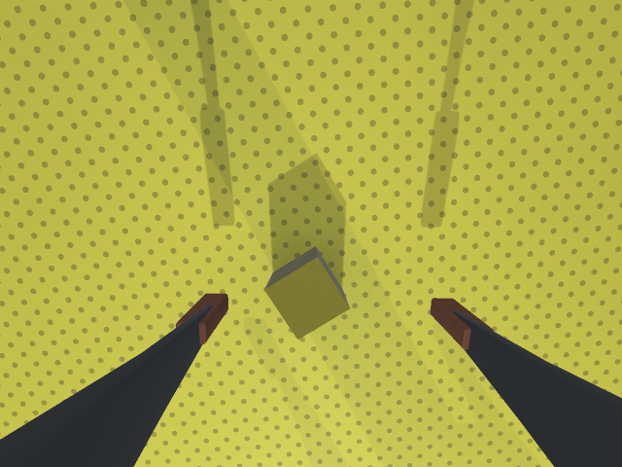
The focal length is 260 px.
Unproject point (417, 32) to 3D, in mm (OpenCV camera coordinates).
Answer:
(53, -99, 129)

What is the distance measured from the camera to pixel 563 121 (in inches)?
5.32

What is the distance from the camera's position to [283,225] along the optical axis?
0.140 m

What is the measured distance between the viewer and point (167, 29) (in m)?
0.128

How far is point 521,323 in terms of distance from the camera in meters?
0.149

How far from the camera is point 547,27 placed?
12.9 centimetres

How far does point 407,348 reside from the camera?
0.150 m

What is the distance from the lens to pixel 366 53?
130mm

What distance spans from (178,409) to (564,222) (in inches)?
9.53

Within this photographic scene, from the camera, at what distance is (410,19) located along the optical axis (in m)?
0.128

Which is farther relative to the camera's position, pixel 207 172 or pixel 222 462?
pixel 222 462

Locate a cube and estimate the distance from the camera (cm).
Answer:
(306, 293), 11.6 cm

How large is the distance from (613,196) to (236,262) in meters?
0.207

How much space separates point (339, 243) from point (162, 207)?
0.317 ft

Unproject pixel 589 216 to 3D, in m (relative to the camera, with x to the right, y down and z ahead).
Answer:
(0.151, -0.009, 0.141)

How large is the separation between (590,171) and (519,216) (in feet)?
0.140

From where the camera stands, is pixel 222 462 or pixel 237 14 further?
pixel 222 462
